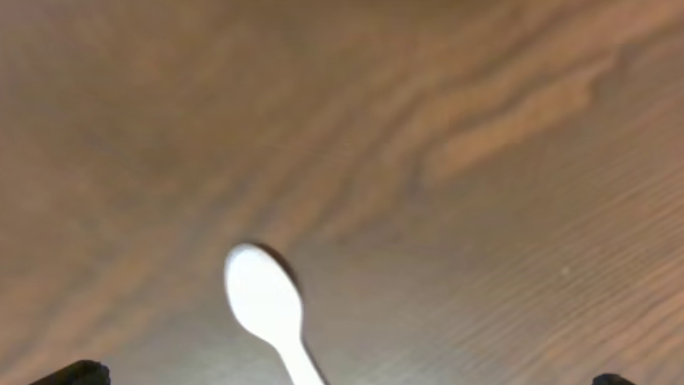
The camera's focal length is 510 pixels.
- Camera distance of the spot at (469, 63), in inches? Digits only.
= 10.5
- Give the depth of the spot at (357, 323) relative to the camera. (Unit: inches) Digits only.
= 10.5
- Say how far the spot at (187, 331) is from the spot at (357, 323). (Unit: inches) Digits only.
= 3.6
